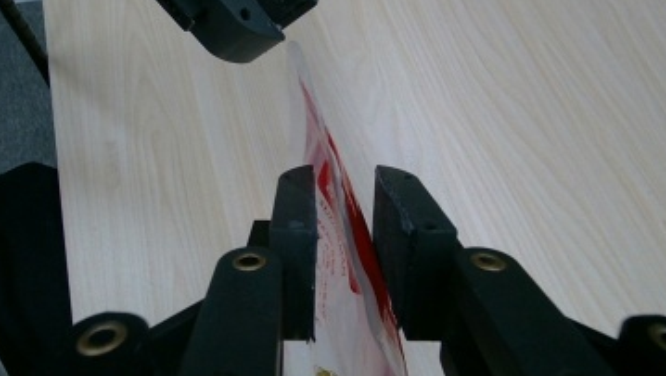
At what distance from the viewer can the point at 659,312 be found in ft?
0.990

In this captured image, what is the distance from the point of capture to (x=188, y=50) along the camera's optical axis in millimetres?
323

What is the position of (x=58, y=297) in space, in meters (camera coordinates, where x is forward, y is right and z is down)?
(0.315, -0.223, 0.089)

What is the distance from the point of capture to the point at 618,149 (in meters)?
0.345

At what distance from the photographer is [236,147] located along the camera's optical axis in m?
0.300

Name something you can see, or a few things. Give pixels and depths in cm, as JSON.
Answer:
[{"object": "pouch", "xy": [331, 175], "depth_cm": 9.7}]

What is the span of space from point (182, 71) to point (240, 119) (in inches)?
2.55

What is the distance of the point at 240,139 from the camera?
30.3cm

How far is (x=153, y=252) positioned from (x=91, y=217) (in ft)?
0.167

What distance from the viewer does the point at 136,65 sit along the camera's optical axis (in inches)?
12.31

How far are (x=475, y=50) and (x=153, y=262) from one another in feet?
1.036

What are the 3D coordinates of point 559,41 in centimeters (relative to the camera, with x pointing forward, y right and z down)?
(37.7, 20.7, -13.5)

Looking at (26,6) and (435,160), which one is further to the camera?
(26,6)

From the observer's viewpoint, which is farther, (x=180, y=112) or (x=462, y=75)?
(x=462, y=75)

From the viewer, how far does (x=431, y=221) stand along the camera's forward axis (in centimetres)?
7.8

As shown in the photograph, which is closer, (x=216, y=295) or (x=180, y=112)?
(x=216, y=295)

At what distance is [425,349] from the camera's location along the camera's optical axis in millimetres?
271

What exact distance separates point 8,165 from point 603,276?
111.5cm
